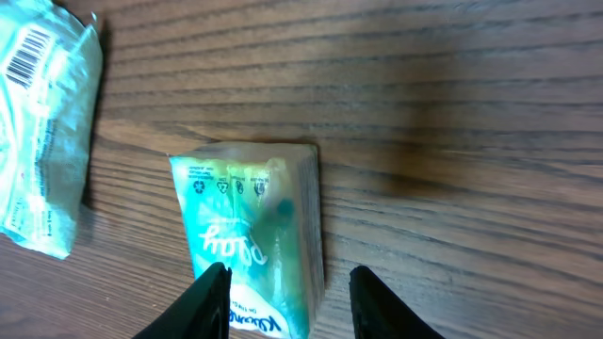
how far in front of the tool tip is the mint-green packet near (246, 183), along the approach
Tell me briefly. 17 millimeters along the approach axis.
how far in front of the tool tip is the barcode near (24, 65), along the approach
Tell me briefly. 56 millimeters along the approach axis.
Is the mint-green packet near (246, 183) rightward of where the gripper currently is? no
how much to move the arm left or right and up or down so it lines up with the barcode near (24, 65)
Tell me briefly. Correction is 111 millimeters left and 58 millimeters up.
